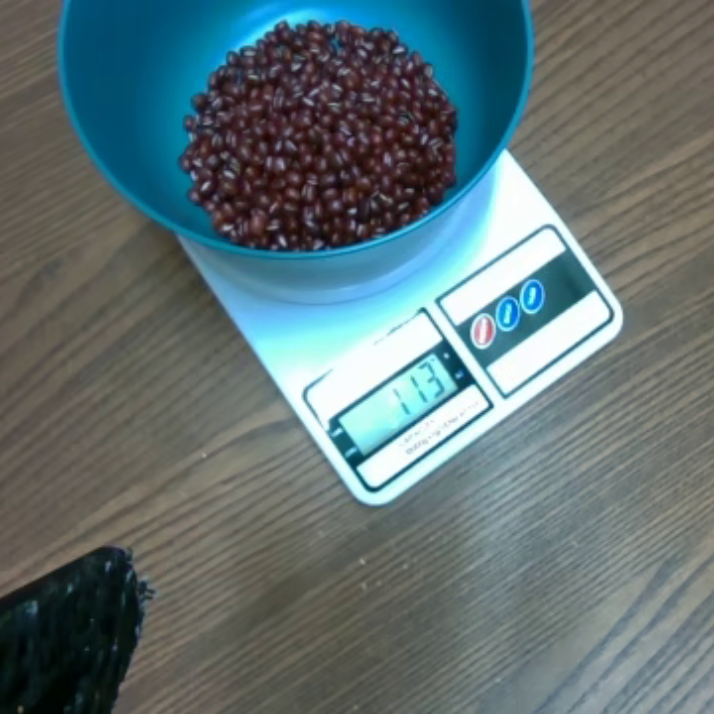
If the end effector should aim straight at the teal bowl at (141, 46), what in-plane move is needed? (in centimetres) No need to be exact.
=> Left 13 cm, then up 7 cm.
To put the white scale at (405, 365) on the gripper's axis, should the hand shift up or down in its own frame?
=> Down.
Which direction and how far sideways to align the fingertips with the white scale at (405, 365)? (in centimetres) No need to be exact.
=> Left 2 cm.
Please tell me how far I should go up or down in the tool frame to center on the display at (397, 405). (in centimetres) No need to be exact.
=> Down 8 cm.
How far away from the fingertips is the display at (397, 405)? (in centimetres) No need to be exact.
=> About 20 cm.
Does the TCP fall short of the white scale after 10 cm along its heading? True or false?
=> True.
